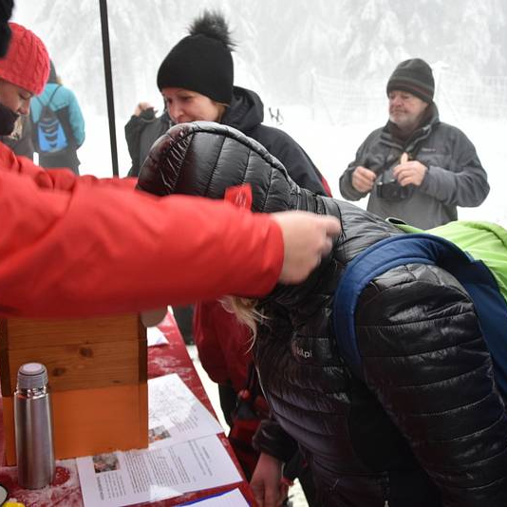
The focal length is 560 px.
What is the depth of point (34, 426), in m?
1.12
